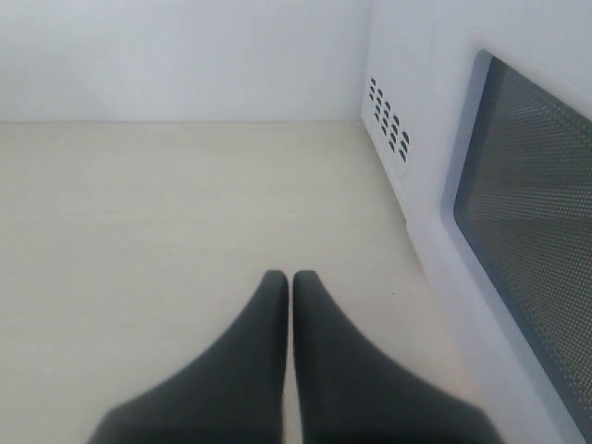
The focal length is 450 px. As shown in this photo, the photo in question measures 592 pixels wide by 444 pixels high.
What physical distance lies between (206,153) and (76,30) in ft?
0.785

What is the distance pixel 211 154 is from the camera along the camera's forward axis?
61.8 centimetres

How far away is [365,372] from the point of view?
67 millimetres

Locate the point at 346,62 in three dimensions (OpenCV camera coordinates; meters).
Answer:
(0.076, -0.201, 0.662)

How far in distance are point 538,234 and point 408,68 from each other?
0.774ft

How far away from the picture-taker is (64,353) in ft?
1.118

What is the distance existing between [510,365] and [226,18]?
53.2 cm

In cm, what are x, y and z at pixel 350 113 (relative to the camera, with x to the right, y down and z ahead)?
(8.7, -13.7, 70.8)

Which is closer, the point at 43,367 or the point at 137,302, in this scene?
the point at 43,367

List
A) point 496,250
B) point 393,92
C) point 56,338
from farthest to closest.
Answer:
1. point 393,92
2. point 56,338
3. point 496,250

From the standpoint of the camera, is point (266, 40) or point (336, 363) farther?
point (266, 40)

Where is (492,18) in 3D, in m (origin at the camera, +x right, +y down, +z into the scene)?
(0.126, -0.116, 0.292)

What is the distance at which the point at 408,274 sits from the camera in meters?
0.417

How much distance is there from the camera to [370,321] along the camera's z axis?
1.209 ft

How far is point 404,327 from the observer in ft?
1.195

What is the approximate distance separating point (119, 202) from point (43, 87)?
27.5 cm

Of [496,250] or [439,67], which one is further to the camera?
[439,67]

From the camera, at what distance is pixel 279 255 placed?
438mm

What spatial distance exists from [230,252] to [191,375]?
1.233 ft

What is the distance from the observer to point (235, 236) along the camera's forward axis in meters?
0.462

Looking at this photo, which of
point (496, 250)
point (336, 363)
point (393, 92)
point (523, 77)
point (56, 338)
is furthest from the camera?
point (393, 92)

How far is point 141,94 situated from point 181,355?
454 mm

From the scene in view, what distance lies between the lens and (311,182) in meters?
0.554
